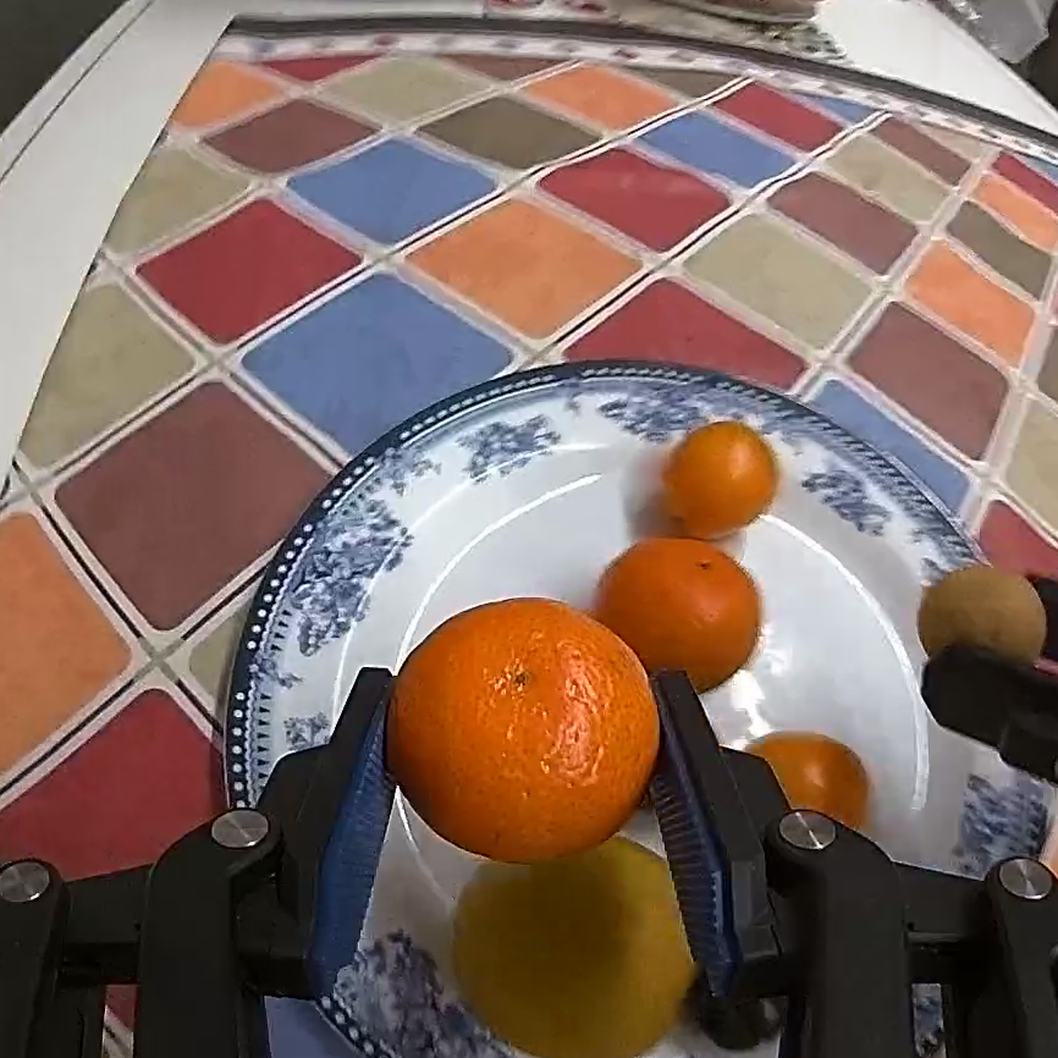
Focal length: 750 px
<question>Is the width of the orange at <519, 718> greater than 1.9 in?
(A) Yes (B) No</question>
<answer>B</answer>
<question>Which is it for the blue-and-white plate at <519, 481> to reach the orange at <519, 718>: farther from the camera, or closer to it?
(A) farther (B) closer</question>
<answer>B</answer>
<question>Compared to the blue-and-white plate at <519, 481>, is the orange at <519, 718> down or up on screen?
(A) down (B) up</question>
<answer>A</answer>
